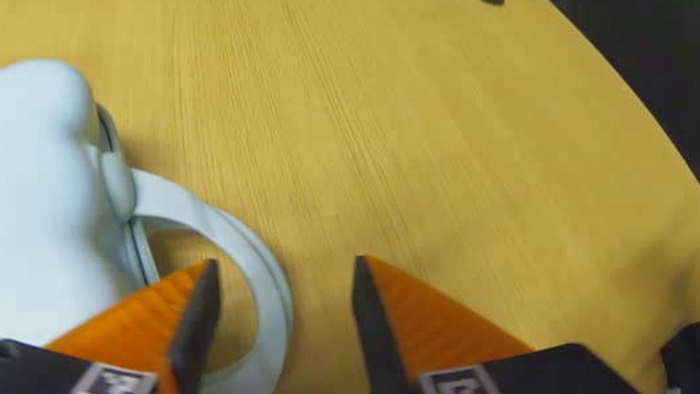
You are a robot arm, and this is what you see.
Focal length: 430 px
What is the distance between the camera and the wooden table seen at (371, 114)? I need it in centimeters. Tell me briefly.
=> The wooden table seen at (371, 114) appears at a camera distance of 35.6 centimeters.
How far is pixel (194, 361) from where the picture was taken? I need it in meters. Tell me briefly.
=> Measured from the camera, pixel (194, 361) is 0.102 meters away.
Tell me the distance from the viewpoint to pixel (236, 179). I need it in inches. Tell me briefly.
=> Looking through the camera, pixel (236, 179) is about 11.7 inches away.
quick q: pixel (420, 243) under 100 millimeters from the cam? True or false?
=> False
